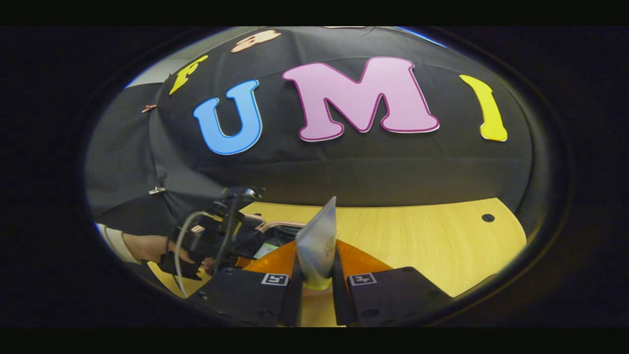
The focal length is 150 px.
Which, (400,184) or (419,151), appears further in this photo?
(400,184)

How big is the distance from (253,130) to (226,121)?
0.424 ft

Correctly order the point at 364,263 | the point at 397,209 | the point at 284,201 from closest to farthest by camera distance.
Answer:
the point at 364,263
the point at 397,209
the point at 284,201

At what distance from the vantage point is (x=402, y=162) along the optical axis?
35.4 centimetres

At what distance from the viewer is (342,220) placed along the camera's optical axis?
48.2cm

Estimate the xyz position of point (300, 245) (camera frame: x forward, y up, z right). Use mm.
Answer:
(79, -36, -8)

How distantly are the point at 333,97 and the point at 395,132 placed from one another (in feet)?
0.60

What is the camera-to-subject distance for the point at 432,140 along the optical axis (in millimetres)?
277

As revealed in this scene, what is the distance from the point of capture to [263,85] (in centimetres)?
30.7

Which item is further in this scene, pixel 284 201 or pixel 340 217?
pixel 284 201

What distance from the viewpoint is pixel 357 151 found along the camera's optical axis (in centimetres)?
37.7

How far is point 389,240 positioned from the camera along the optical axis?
33.7cm

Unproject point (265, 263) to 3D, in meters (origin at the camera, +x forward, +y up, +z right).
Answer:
(0.091, -0.062, -0.036)

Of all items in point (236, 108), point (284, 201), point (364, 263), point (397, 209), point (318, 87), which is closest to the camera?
point (364, 263)

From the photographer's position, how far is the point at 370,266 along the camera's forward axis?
0.281 ft

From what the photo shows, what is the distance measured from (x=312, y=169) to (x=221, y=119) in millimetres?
394

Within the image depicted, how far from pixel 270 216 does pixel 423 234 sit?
56.0cm

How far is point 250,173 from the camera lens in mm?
542

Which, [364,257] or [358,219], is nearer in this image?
[364,257]

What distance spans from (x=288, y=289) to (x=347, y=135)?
1.244 ft

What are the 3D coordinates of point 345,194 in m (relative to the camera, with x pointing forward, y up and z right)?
(0.492, -0.021, 0.101)

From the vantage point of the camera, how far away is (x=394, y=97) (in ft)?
0.81

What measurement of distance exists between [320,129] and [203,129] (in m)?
0.45
